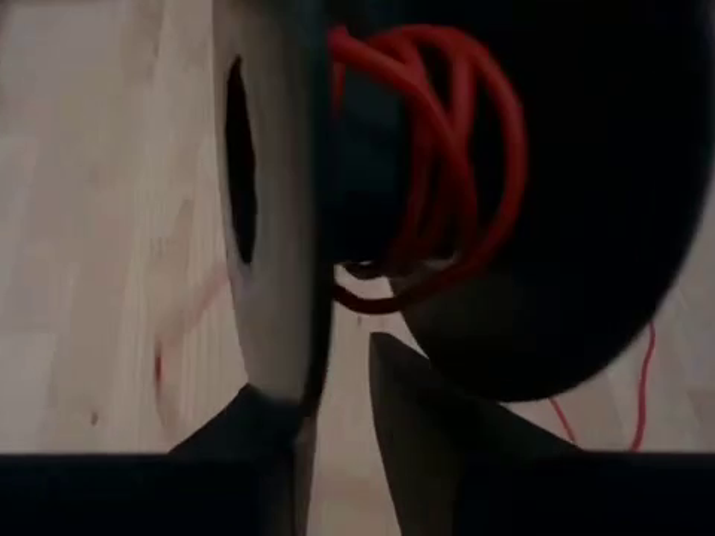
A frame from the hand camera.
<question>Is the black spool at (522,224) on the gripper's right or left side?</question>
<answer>right</answer>
